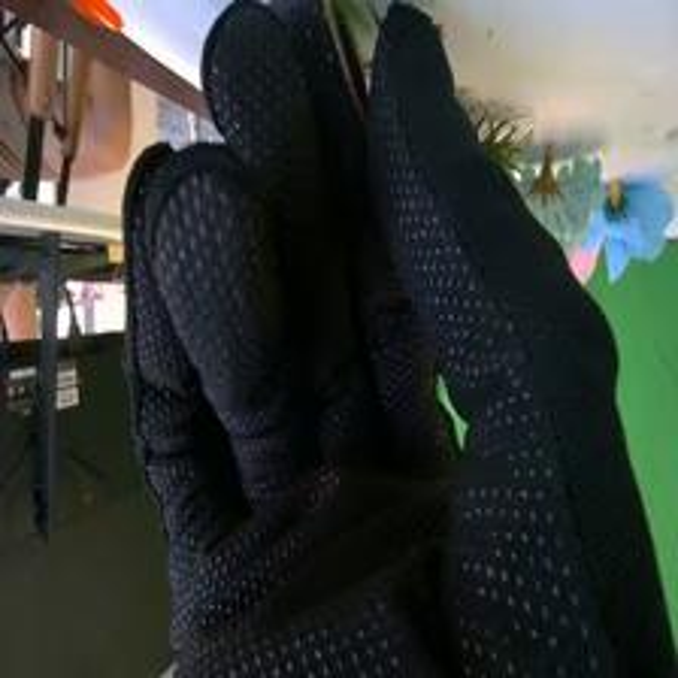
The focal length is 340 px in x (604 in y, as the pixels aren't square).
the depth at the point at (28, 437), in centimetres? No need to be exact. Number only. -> 47
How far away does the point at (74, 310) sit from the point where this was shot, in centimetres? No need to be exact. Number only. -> 52
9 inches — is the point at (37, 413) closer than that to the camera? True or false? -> False.
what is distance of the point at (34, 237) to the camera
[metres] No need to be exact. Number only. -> 0.40
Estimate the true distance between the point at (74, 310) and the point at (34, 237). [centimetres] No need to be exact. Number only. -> 13
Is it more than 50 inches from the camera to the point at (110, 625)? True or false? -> False.
